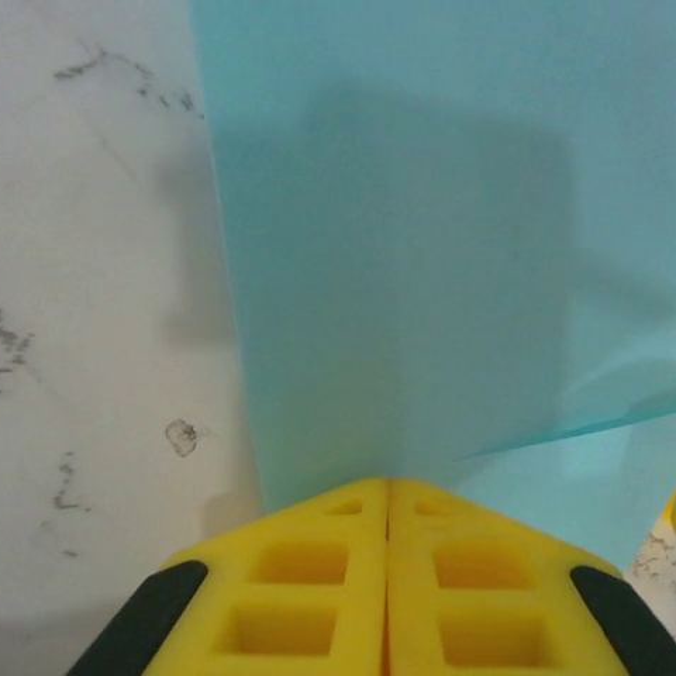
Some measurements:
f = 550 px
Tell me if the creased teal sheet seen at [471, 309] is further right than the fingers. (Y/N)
Y.
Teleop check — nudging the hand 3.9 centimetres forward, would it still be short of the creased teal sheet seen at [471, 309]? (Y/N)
N.
